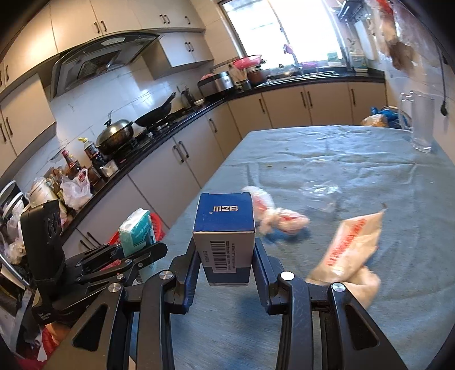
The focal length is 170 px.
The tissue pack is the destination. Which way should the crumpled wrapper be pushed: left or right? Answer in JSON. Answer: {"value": "left"}
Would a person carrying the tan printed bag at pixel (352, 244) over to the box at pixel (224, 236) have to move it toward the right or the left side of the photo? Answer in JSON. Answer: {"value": "left"}
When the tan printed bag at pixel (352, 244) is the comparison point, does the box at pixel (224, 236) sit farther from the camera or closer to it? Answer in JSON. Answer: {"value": "closer"}
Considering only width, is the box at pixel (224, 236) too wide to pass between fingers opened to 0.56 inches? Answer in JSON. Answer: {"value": true}
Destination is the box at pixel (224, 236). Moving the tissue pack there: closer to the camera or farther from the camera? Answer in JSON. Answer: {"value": "closer"}
